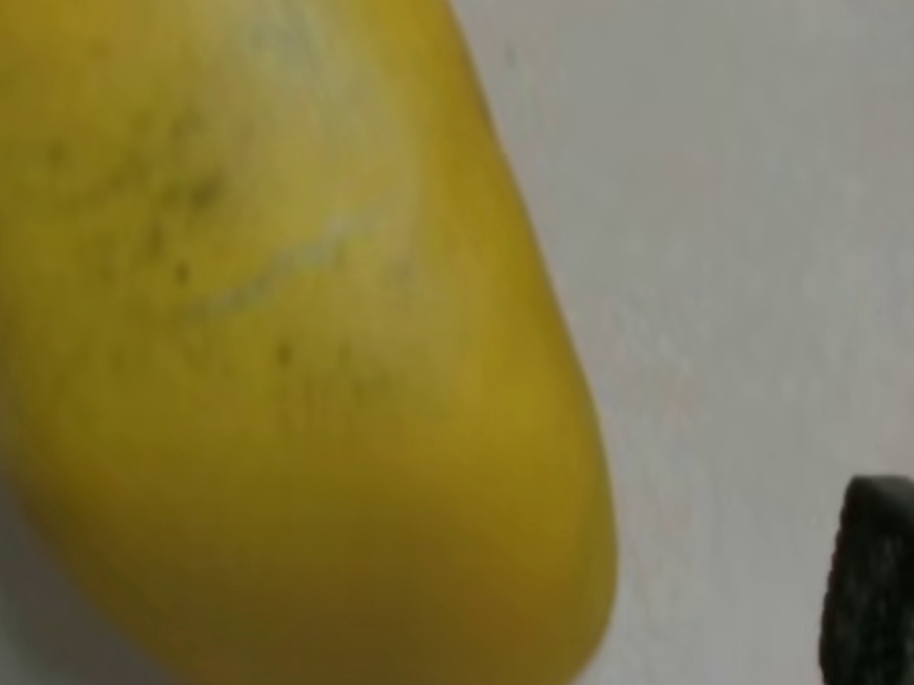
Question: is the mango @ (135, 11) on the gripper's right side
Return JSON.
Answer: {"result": false}

